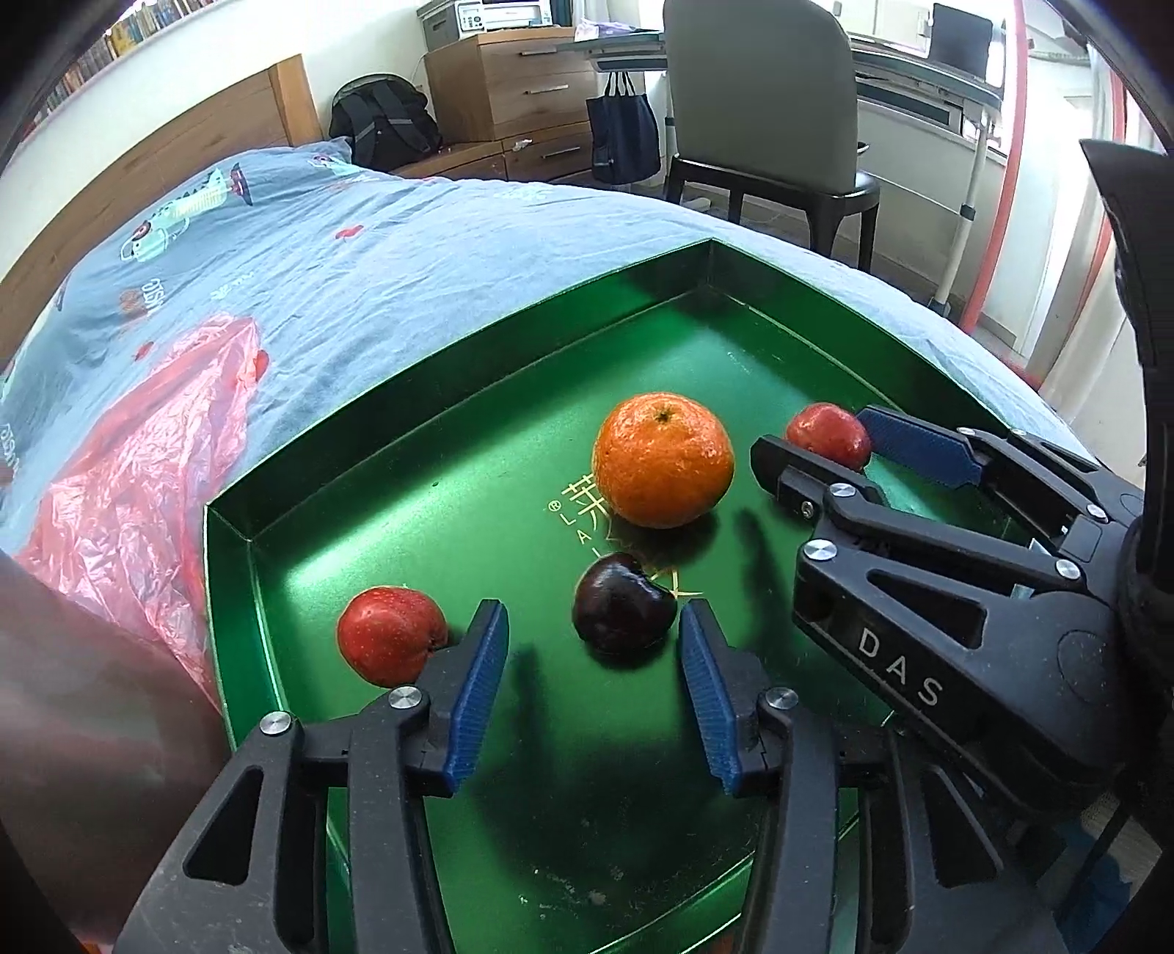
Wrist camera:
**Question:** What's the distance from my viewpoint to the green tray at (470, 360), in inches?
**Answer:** Close to 7.6 inches.

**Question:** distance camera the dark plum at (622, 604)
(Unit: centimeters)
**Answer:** 11.9 centimeters from the camera.

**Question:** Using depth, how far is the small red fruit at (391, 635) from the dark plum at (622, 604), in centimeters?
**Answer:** The distance is about 6.5 centimeters.

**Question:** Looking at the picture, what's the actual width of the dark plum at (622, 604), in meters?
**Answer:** 0.029 meters wide.

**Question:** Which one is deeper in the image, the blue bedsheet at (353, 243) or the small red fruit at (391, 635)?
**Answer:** The blue bedsheet, I'd say.

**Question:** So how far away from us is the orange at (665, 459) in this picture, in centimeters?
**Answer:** 12.8 centimeters or so.

